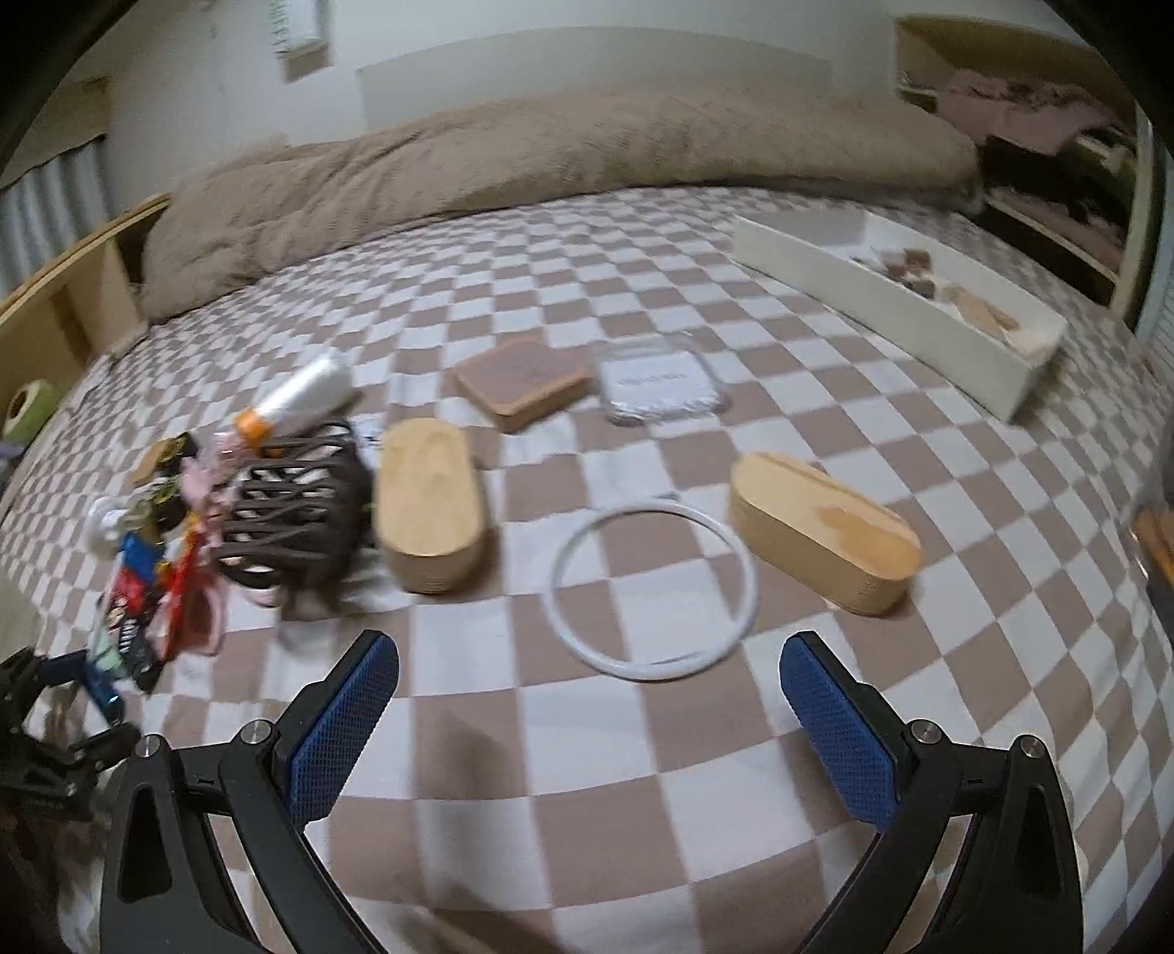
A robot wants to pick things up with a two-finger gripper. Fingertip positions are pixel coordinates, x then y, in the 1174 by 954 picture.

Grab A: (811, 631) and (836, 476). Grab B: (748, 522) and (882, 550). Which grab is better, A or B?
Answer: A

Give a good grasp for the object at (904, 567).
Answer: [[756, 602], [864, 489]]

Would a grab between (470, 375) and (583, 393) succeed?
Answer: No

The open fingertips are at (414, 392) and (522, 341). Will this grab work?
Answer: No

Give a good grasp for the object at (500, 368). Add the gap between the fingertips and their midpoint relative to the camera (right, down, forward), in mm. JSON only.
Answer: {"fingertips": [[456, 410], [572, 354]], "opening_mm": 86, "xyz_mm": [-45, -78, 269]}

